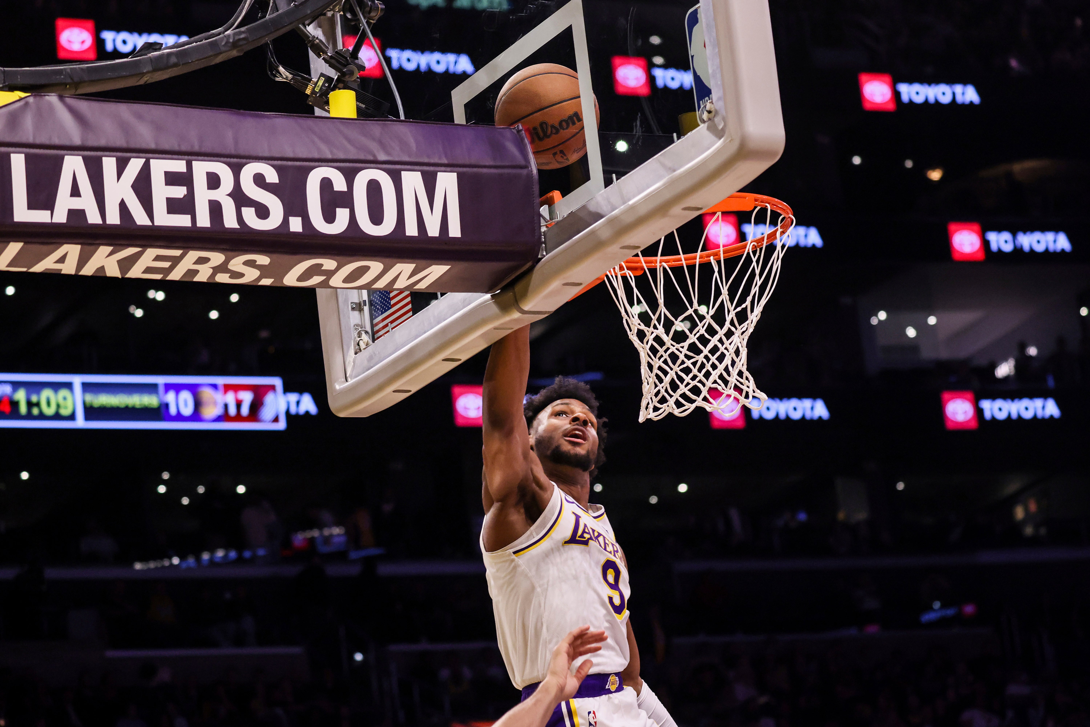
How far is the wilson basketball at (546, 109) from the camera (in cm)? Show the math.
Opposite edges: (540, 63), (541, 169)
True span: about 24.5 cm
Span in pixels = sqrt((541 - 540)^2 + (169 - 63)^2) = 106 px
Focal length: about 2600 px
Distance = focal length * true span / span in pixels = 2600 * 24.5 / 106 = 600.9 cm
